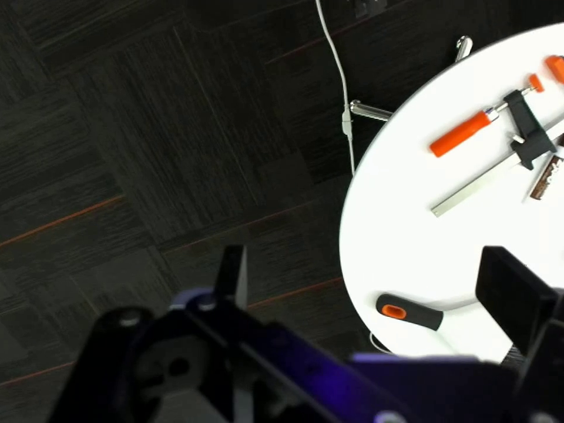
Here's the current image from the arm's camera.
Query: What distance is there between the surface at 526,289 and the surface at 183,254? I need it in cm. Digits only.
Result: 150.2
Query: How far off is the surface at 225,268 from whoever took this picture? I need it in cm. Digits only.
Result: 13.8
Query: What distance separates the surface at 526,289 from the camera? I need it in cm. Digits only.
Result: 12.8
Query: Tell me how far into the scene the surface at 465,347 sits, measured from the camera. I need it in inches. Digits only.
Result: 27.2
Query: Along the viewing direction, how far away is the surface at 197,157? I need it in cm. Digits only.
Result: 141.0
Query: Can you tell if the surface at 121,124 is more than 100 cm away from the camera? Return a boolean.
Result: True
